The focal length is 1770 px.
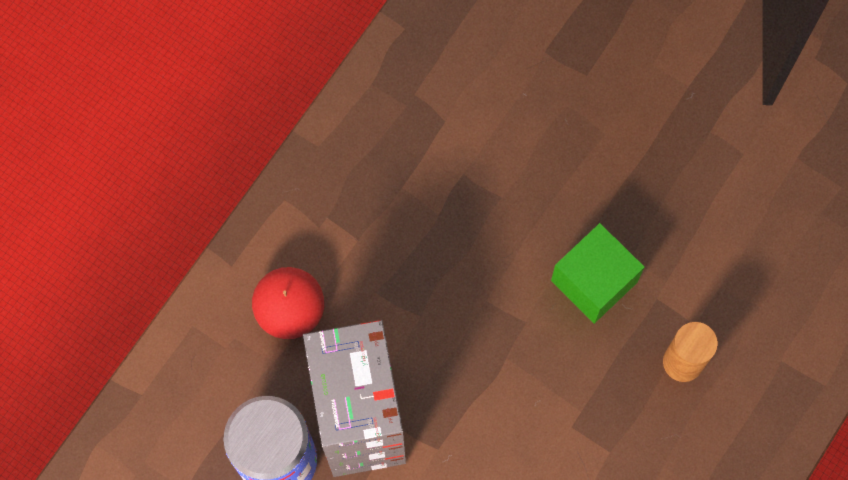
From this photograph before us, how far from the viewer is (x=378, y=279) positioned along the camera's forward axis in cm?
153.4

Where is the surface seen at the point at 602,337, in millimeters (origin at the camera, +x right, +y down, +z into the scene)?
(154, 84, 1519)

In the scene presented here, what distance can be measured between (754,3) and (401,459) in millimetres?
528

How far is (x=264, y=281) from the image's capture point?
148.5cm

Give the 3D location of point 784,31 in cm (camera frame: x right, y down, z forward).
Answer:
(27.5, -15.9, 134.7)

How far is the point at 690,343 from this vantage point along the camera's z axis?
1.44 metres

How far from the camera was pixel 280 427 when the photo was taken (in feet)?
4.51

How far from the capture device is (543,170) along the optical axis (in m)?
1.56

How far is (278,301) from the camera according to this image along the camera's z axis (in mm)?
1471

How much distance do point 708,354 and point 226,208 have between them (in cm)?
122.2

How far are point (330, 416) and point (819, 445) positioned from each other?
1.430 ft

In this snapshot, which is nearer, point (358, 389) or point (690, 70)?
point (358, 389)

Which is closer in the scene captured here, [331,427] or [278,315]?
[331,427]

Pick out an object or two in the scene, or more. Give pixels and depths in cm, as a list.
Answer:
- cube [597,273]: 148.0 cm
- can [270,441]: 137.3 cm

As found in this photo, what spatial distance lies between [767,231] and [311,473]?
449 mm

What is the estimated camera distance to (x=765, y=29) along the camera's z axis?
4.702 ft

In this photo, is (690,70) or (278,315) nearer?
(278,315)

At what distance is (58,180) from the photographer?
2549 mm
